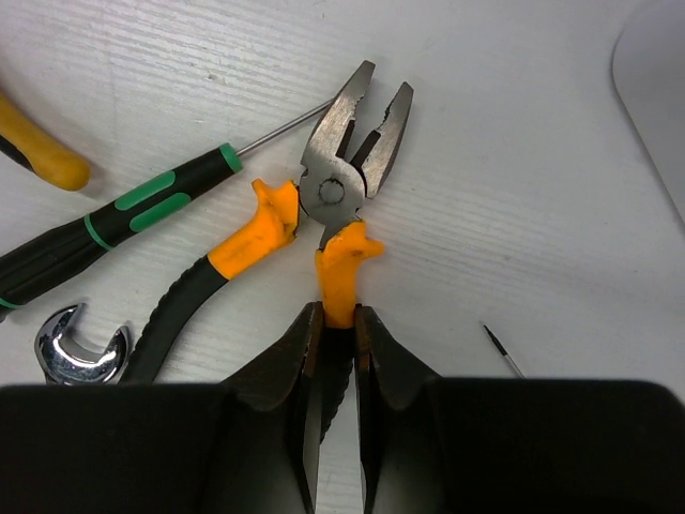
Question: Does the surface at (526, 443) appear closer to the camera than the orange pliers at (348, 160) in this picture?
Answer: Yes

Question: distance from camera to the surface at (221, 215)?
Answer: The surface at (221, 215) lies at roughly 142mm from the camera.

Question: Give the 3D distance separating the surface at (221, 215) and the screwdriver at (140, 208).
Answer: From the surface at (221, 215) to the screwdriver at (140, 208) it is 25mm.

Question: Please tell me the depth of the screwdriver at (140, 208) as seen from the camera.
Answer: Relative to the camera, the screwdriver at (140, 208) sits at a depth of 129mm.

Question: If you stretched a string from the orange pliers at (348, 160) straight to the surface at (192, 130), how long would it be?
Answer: From the orange pliers at (348, 160) to the surface at (192, 130) it is 52mm.

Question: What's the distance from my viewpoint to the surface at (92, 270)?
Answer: The range from the camera to the surface at (92, 270) is 142mm.

